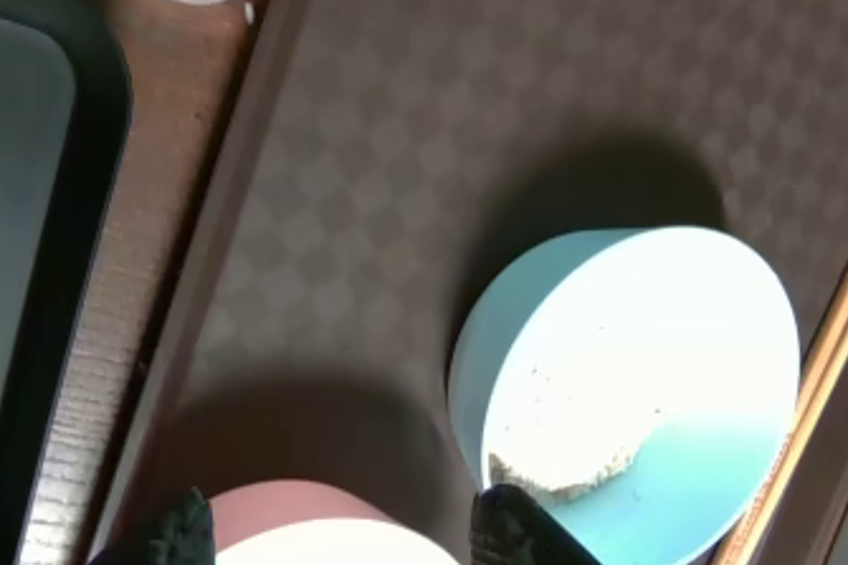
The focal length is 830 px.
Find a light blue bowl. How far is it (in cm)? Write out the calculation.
Location: (664, 297)
Endpoints: (494, 283), (769, 473)
Apparent size = sqrt((769 - 494)^2 + (473 - 283)^2) = 334 px
Physical size ≈ 11.6 cm
Depth = focal length * physical size / apparent size = 830 * 11.6 / 334 = 28.8 cm
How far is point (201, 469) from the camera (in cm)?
25.6
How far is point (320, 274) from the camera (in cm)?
25.6
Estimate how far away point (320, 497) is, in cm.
24.6
